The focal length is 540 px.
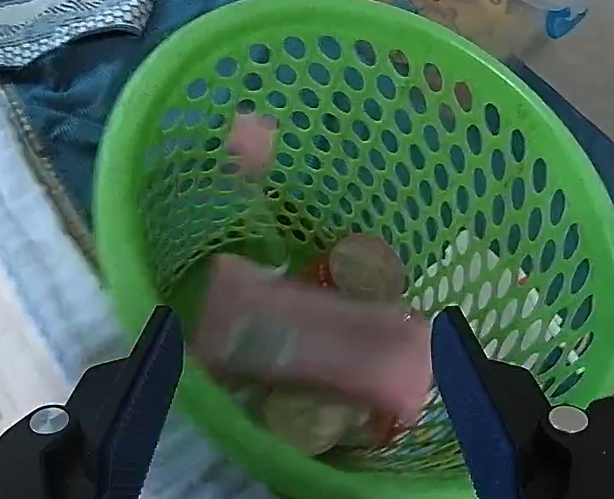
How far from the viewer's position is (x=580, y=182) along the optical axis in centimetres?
28.4

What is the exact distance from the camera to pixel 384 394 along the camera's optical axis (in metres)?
0.271

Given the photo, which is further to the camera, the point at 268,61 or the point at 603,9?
the point at 603,9

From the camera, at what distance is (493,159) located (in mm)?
327

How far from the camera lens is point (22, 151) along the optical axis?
8.03 inches

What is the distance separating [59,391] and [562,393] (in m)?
0.232

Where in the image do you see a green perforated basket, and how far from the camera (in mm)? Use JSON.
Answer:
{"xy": [532, 130], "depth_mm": 301}

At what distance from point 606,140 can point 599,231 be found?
2.015 feet

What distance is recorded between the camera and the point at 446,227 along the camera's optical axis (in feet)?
1.231

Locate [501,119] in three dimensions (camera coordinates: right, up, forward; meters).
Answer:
(0.121, 0.078, 0.311)

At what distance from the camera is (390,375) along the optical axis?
271 millimetres

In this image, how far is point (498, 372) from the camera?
3.72 inches

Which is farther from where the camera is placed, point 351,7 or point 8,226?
point 351,7

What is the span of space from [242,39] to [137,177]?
0.342 ft

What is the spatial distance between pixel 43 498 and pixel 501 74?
314mm

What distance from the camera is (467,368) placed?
0.328 ft

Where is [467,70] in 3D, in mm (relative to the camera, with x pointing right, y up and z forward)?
(99, 107, 303)

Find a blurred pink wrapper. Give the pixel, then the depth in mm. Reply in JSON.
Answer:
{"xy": [314, 339], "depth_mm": 274}
